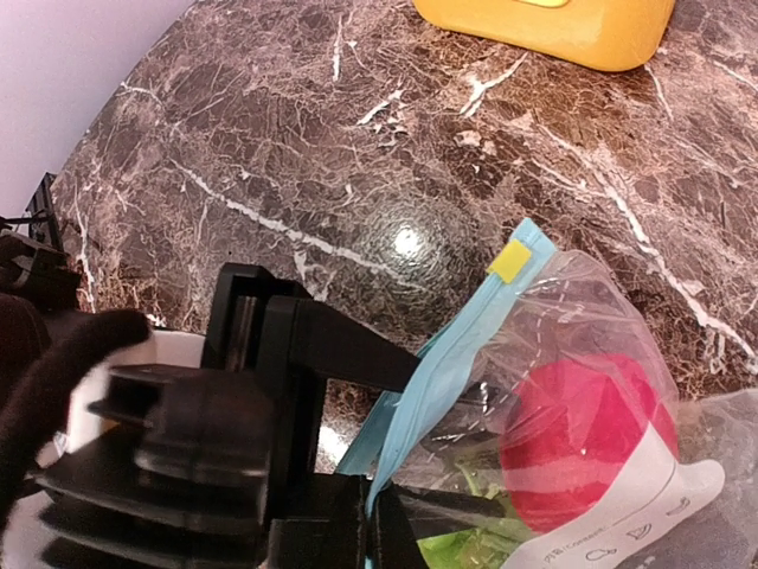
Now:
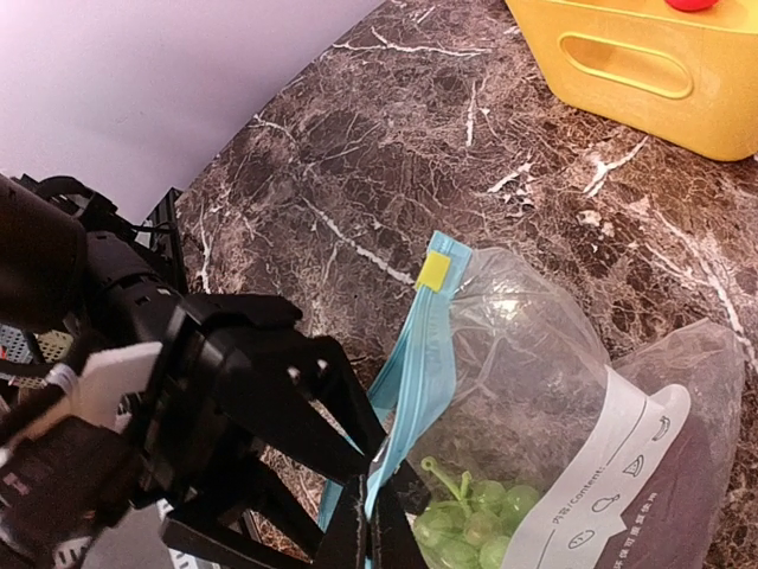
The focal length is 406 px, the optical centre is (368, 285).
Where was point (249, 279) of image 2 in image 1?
[126, 253]
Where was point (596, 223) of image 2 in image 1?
[475, 143]
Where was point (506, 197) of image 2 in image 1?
[377, 127]
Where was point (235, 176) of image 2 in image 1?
[104, 148]
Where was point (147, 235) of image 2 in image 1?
[26, 226]
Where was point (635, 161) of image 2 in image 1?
[515, 78]
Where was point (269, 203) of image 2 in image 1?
[138, 170]
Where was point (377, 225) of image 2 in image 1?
[245, 175]
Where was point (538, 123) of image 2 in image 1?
[408, 50]
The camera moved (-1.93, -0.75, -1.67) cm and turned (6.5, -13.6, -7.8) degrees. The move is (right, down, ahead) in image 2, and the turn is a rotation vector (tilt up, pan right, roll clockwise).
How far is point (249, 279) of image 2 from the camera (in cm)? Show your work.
Match in image 1: (126, 253)
Lens distortion: too large to triangulate
Depth: about 39.6 cm
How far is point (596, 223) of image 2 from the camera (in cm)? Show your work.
Match in image 1: (475, 143)
Lens distortion: too large to triangulate
Depth: about 23.1 cm
